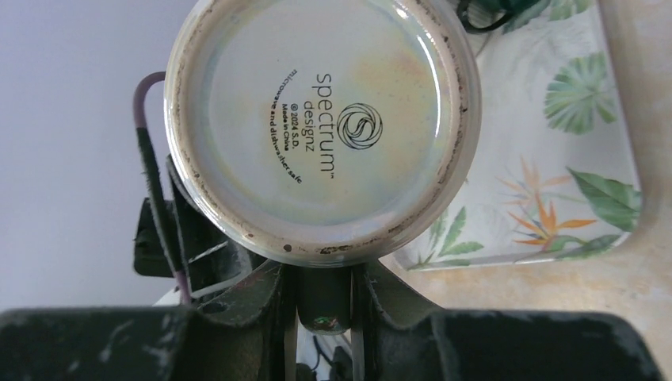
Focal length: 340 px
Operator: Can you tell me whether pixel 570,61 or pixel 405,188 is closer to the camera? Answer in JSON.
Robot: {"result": "pixel 405,188"}
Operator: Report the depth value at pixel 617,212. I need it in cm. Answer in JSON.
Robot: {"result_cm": 26.0}
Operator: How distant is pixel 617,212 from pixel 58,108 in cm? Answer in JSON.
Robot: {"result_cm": 76.0}
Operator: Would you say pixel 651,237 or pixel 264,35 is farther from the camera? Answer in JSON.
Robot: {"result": "pixel 651,237"}
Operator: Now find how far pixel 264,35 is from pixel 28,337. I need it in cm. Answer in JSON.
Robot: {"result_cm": 7.9}
